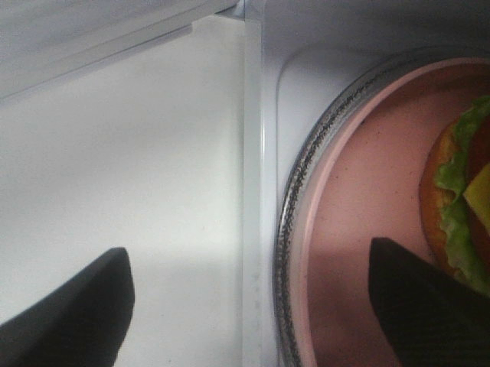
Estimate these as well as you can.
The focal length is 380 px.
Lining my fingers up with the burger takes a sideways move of nine centimetres to the right.
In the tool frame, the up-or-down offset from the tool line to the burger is one centimetre up.
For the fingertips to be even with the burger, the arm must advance five centimetres.
